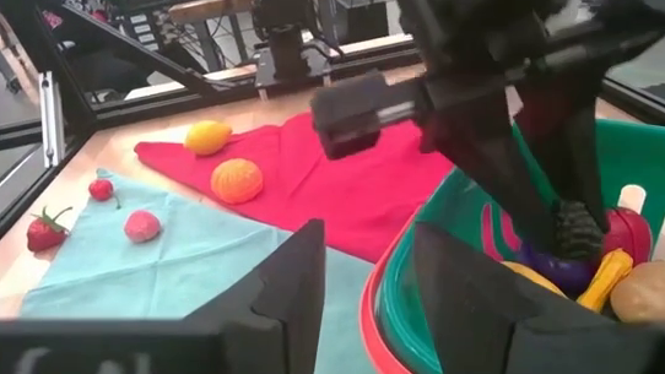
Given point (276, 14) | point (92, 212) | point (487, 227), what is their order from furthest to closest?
point (276, 14)
point (92, 212)
point (487, 227)

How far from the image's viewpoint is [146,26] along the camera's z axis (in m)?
1.848

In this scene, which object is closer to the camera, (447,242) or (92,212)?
(447,242)

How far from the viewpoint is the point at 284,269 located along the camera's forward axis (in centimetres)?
7.6

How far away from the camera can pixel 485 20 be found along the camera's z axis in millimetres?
174

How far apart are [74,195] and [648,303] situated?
57.6 centimetres

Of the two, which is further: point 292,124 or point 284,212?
point 292,124

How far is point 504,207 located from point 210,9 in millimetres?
1931

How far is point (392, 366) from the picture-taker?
16.2cm

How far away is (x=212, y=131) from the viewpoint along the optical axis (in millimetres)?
502

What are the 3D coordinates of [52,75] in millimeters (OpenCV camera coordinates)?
(-434, -173, 610)

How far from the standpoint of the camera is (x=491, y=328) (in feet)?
0.219

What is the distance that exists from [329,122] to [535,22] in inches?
4.15

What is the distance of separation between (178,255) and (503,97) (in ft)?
0.993

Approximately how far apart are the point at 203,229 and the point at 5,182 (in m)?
2.976

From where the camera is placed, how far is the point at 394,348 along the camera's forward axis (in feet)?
0.544

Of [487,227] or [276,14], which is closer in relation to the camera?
[487,227]

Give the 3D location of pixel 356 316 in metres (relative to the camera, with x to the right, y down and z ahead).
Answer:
(0.017, 0.089, 0.276)

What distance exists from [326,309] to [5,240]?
0.394 metres

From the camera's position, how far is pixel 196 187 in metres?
0.453

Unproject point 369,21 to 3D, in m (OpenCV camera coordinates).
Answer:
(0.236, -1.042, 2.475)

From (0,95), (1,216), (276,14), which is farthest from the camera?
(0,95)

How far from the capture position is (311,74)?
2.116ft
